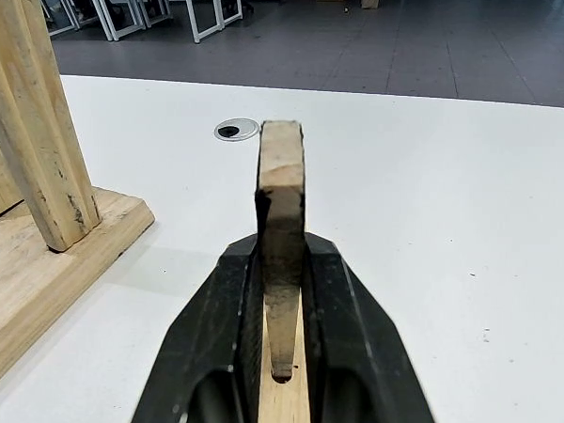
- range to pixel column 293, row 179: 7 centimeters
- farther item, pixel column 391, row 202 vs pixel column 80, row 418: pixel column 391, row 202
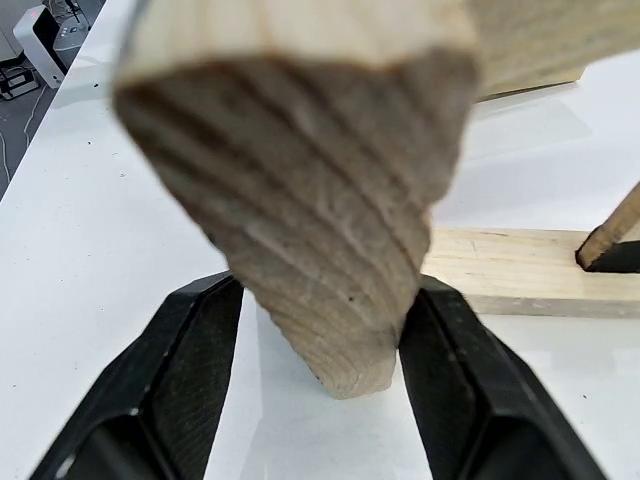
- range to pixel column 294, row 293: 6 centimeters
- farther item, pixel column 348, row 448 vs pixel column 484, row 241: pixel column 484, row 241
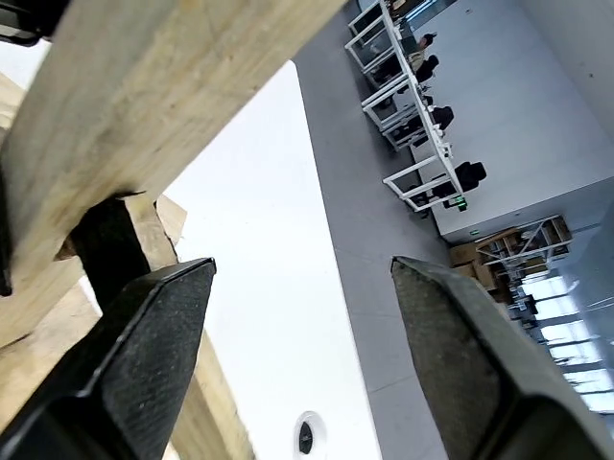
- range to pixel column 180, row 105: 7 centimeters
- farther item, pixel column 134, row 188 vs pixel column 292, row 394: pixel column 292, row 394
